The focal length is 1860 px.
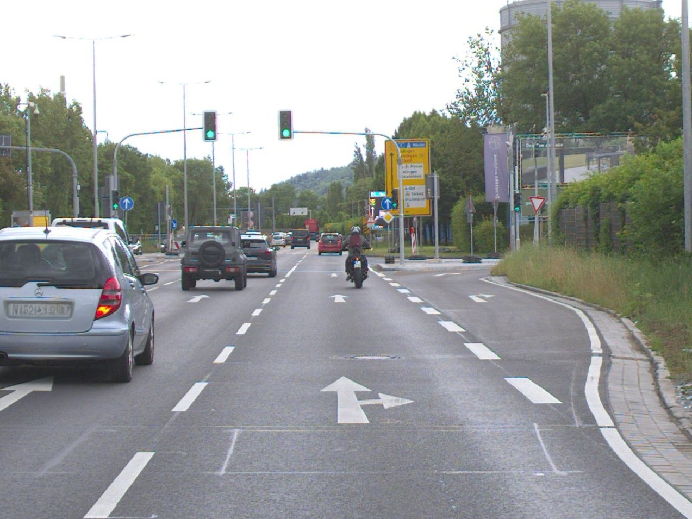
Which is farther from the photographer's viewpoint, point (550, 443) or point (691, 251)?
point (691, 251)

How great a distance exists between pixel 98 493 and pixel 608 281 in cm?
3162

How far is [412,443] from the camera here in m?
13.6

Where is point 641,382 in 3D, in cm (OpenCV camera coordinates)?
(308, 128, 1934)

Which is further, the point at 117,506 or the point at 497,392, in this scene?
the point at 497,392

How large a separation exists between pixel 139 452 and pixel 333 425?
7.37 ft

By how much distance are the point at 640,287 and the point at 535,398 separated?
20.6 metres

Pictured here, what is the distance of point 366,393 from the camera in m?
17.7

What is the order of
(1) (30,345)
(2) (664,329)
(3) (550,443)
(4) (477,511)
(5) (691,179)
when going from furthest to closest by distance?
(5) (691,179)
(2) (664,329)
(1) (30,345)
(3) (550,443)
(4) (477,511)

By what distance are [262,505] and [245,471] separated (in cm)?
159

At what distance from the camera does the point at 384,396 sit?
17.4 m

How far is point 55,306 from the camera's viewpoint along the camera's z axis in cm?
1781

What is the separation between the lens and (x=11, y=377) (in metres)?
19.3

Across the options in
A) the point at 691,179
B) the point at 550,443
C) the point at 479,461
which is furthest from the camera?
the point at 691,179

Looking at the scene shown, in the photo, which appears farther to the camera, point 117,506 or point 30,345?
point 30,345

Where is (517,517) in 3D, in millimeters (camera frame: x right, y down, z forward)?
(924, 1381, 10029)

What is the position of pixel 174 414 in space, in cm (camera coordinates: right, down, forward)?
(-145, 130, 1582)

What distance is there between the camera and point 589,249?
54.3m

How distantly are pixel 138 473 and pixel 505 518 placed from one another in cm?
285

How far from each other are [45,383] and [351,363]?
452 cm

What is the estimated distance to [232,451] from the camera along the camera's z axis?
13.1 m

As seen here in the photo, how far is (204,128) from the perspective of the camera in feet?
262

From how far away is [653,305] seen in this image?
33154 mm
